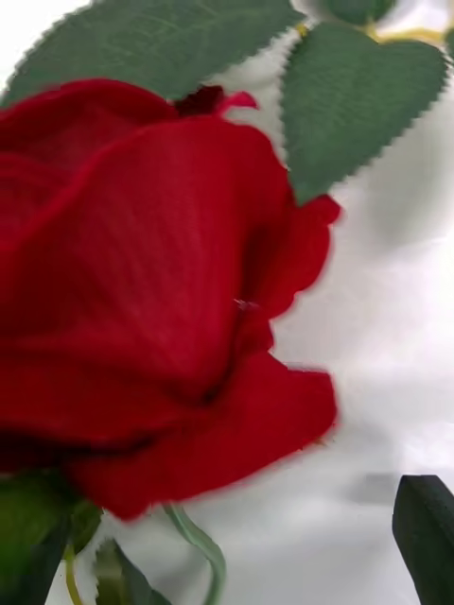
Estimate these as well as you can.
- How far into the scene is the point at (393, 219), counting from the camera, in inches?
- The point at (393, 219) sits 4.0 inches from the camera.
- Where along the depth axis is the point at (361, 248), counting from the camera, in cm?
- The distance between the lens and the point at (361, 248) is 10.3 centimetres.
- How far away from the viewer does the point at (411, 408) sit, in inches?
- In camera coordinates, the point at (411, 408) has a depth of 4.1 inches.
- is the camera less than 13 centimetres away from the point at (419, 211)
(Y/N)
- Y.
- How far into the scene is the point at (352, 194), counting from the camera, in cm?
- The distance between the lens and the point at (352, 194) is 10.2 centimetres.
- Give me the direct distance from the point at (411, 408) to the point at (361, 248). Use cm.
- The distance from the point at (411, 408) to the point at (361, 248) is 4.8 centimetres.
